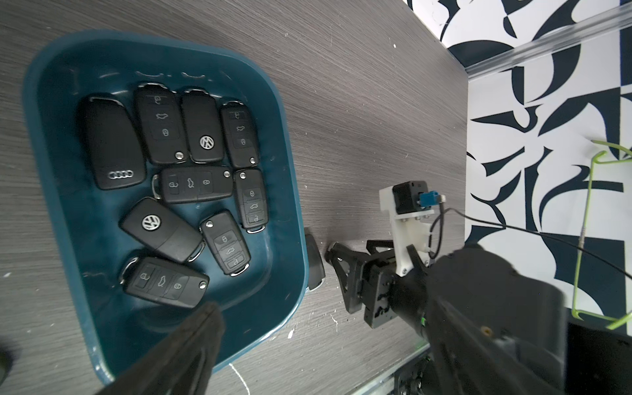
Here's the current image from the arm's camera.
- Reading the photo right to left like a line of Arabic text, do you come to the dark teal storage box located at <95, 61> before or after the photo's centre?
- After.
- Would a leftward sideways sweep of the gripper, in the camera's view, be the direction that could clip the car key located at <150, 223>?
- Yes.
